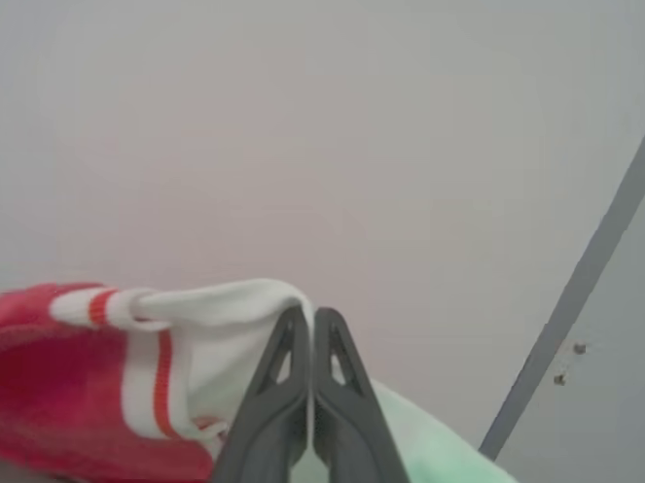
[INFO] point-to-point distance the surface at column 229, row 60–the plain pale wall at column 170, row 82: 5.3 centimeters
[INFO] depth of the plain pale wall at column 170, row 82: 38.3 centimeters
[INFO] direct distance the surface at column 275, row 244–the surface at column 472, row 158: 17.0 centimeters
